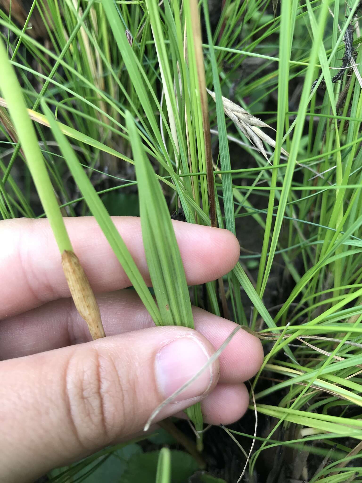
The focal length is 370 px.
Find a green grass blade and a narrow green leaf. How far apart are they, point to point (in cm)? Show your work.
Green grass blade: at (103, 218), depth ≈ 7.6 cm
Narrow green leaf: at (162, 248), depth ≈ 8.6 cm
Offset across the image ≈ 1.3 cm
Depth offset = 8.6 − 7.6 = 1.0 cm
Distance = √(offset across the image² + depth offset²) = √(1.3² + 1.0²) = 1.6 cm
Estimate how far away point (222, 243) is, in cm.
10.7
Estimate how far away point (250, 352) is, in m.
0.12
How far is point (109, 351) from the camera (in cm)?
9.8
